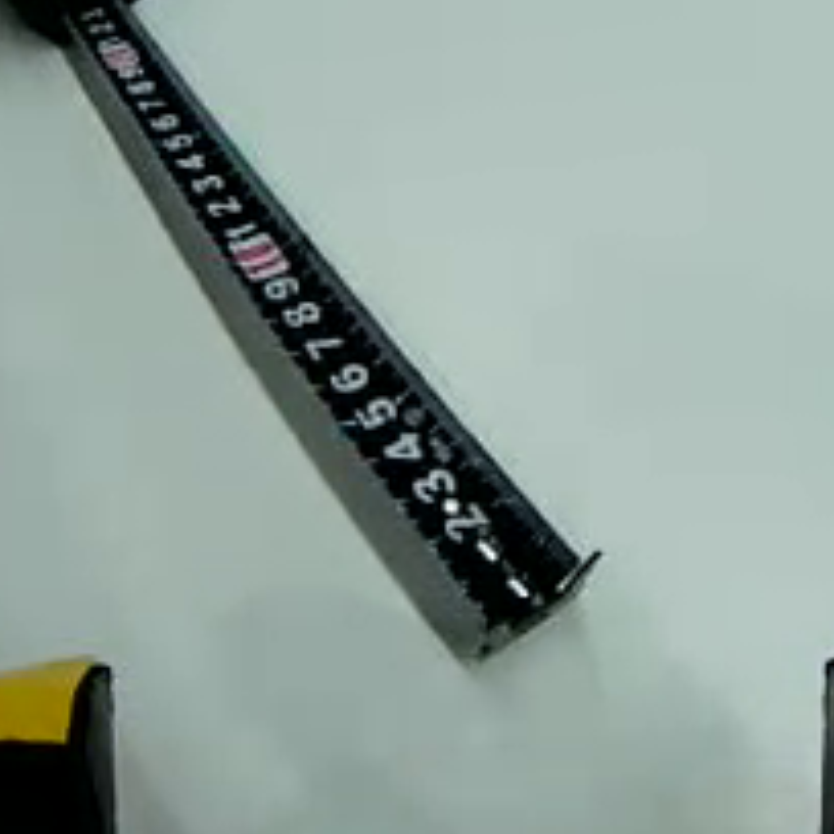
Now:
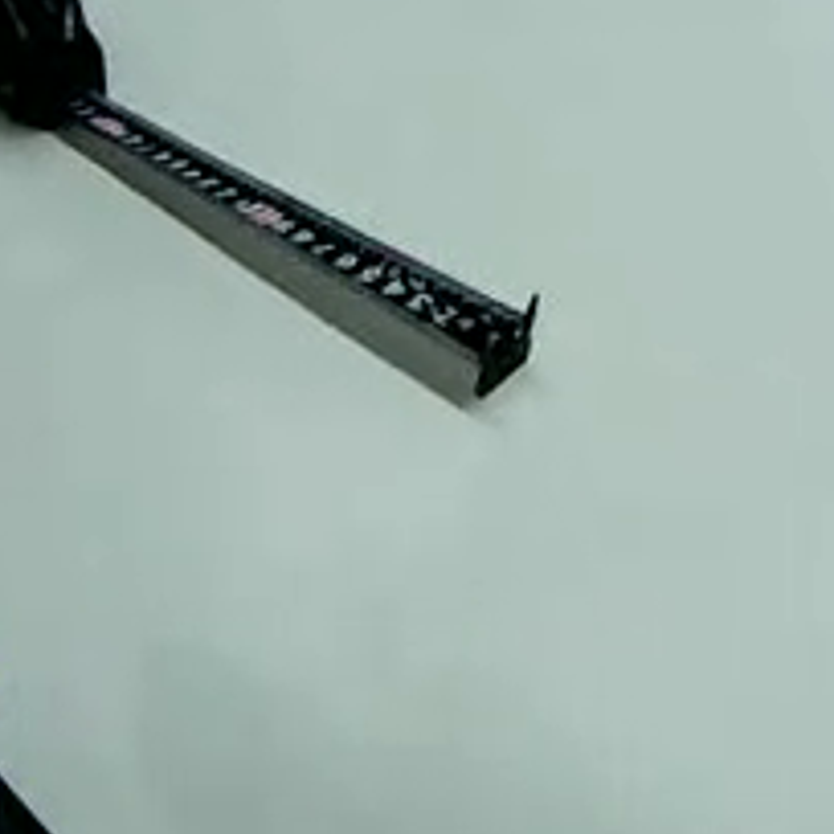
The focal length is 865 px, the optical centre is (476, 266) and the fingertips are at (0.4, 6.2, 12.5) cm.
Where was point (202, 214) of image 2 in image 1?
[161, 187]
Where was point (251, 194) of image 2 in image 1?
[221, 165]
